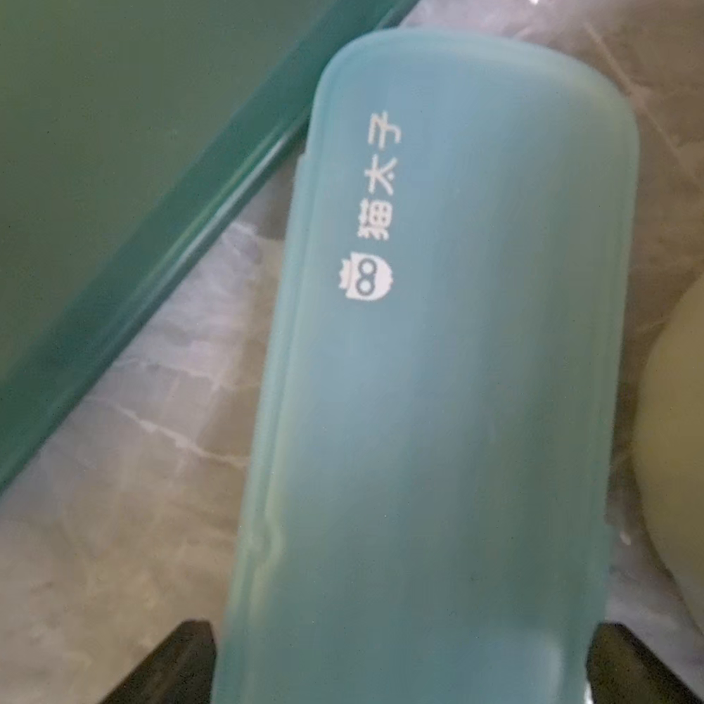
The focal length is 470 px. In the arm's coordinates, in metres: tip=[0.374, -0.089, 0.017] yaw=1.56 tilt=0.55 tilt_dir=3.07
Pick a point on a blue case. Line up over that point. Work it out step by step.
Blue case: pixel (456, 300)
Spot straight below the gripper: (390, 623)
Offset right in the picture ≈ 0.014 m
Offset up in the picture ≈ 0.067 m
Picture right, in the arm's axes = (cos(yaw), sin(yaw)) = (cos(1.56), sin(1.56)) = (0.011, 1.000)
Picture up, in the arm's axes = (-sin(yaw), cos(yaw)) = (-1.000, 0.011)
Move = offset right × picture right + offset up × picture up = 0.014 × (0.011, 1.000) + 0.067 × (-1.000, 0.011) = (-0.067, 0.015) m
New position = tip + move = (0.374, -0.089) + (-0.067, 0.015) = (0.307, -0.074) m
Distance to move = √((-0.067)² + 0.015²) = 0.069 m
Lined up before moving (within 0.02 m)? 0.069 ≥ 0.02, so no
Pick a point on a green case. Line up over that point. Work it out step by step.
Green case: pixel (2, 169)
Spot straight below the gripper: (390, 623)
Offset right in the picture ≈ -0.077 m
Offset up in the picture ≈ 0.090 m
Picture right, in the arm's axes = (cos(yaw), sin(yaw)) = (cos(1.56), sin(1.56)) = (0.011, 1.000)
Picture up, in the arm's axes = (-sin(yaw), cos(yaw)) = (-1.000, 0.011)
Move = offset right × picture right + offset up × picture up = -0.077 × (0.011, 1.000) + 0.090 × (-1.000, 0.011) = (-0.091, -0.076) m
New position = tip + move = (0.374, -0.089) + (-0.091, -0.076) = (0.283, -0.165) m
Distance to move = √((-0.091)² + (-0.076)²) = 0.119 m
Lined up before moving (within 0.02 m)? 0.119 ≥ 0.02, so no
